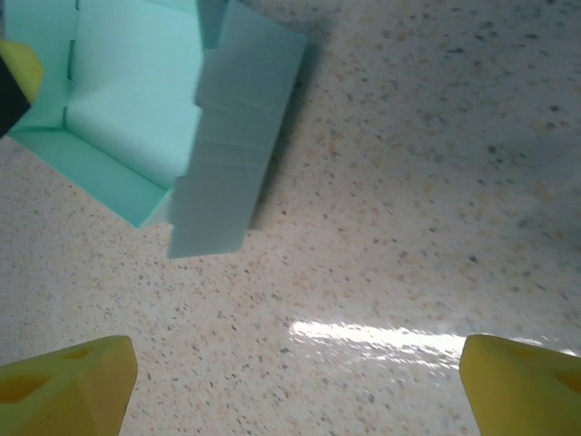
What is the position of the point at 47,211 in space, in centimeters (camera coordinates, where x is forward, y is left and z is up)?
(29.3, 20.3, 0.9)

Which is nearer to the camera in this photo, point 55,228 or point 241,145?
point 241,145

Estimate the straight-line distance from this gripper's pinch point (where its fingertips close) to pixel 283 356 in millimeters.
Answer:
98

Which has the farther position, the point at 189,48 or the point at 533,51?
the point at 189,48

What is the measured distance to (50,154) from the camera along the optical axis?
0.221 m

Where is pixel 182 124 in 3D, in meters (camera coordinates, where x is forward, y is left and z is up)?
(0.198, 0.061, 0.054)

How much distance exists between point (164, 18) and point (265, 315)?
17.1 cm

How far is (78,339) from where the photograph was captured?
0.294 meters

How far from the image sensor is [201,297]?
0.691ft

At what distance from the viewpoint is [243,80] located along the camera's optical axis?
5.11 inches

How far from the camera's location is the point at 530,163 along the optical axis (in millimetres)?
119

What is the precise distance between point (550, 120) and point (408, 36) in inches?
2.27

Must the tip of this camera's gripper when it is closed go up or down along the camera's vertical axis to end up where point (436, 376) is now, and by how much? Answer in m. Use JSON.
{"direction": "down", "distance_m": 0.029}

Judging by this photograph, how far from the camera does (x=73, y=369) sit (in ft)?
0.238

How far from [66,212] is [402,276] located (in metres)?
0.260

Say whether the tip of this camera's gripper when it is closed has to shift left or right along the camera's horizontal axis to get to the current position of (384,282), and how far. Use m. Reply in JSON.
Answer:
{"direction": "right", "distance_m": 0.038}

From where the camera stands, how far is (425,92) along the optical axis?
0.133 m

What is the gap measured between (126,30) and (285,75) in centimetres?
13.0

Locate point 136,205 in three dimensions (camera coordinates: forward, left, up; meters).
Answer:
(0.196, 0.086, 0.009)

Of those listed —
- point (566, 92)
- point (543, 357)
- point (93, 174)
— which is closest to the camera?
point (543, 357)

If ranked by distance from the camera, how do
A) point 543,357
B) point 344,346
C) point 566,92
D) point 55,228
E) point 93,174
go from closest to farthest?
point 543,357 < point 566,92 < point 344,346 < point 93,174 < point 55,228

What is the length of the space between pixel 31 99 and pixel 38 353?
25.8 cm

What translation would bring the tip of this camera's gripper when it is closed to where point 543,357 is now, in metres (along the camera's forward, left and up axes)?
(-0.018, -0.052, 0.006)

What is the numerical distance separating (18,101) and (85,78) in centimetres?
5.3

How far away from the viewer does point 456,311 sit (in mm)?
138

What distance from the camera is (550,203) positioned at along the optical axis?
118mm

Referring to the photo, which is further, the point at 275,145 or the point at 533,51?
the point at 275,145
